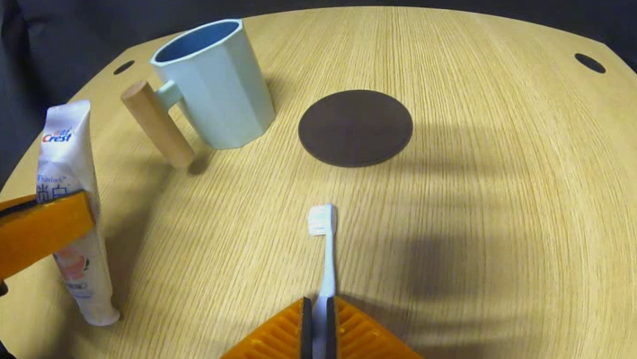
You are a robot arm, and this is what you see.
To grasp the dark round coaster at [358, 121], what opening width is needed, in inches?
The dark round coaster at [358, 121]: about 3.4 inches.
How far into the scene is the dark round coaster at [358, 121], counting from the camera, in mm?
Somewhere near 212 millimetres.
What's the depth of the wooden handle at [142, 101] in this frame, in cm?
I'd estimate 14.0 centimetres.
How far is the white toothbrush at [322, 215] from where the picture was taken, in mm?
167 millimetres, roughly.
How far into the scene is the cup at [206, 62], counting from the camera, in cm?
15.5 centimetres or so.
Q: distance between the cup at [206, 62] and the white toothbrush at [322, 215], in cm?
Best guess: 12.9 centimetres.
